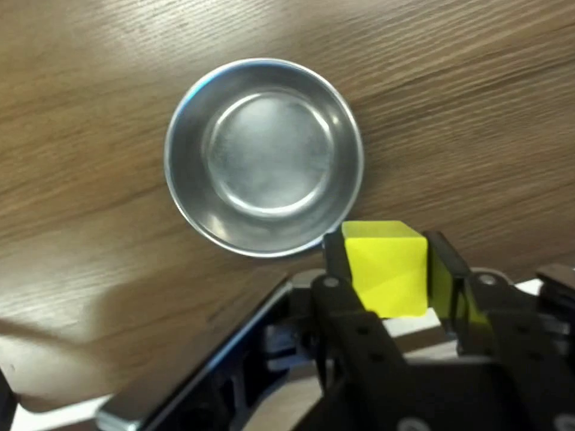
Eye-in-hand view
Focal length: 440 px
Would cropping away the left half of this picture keep the block located at 386,247 in view?
Yes
Gust hitting the block located at 386,247 on its centre-facing side: would it move right or left in the photo?
Right
